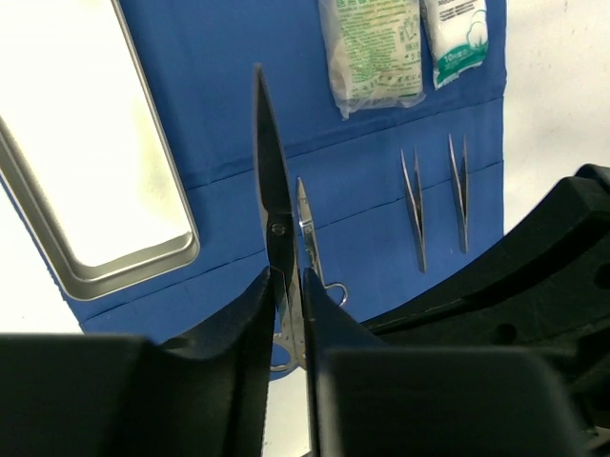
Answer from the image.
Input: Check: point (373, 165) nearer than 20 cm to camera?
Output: no
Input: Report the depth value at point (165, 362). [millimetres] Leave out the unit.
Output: 41
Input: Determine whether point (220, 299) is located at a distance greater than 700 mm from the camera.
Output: no
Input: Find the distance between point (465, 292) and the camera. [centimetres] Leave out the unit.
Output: 13.5
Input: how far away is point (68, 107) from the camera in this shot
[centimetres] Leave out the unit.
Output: 22.9
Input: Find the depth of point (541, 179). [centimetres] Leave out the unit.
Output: 43.0
